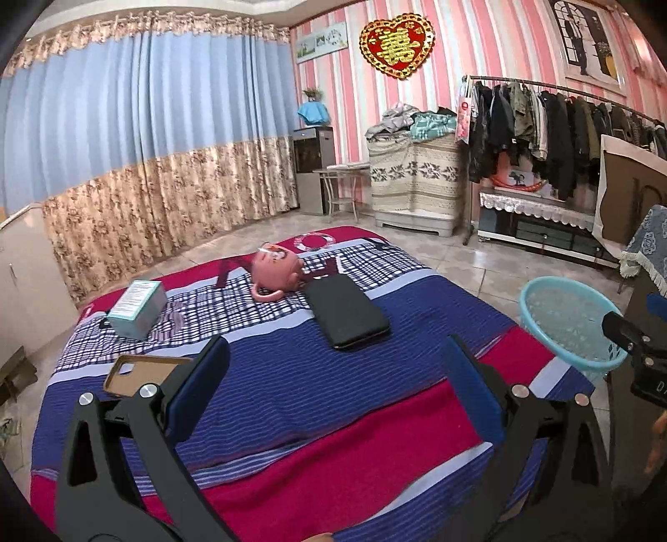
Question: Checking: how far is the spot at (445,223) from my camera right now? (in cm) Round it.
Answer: 194

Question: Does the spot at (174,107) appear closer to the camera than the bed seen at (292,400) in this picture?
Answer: no

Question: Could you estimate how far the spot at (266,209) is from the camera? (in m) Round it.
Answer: 2.88

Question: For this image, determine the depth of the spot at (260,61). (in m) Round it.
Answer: 2.21

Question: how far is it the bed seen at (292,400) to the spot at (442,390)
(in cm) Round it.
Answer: 15

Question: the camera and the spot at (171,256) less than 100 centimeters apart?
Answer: no

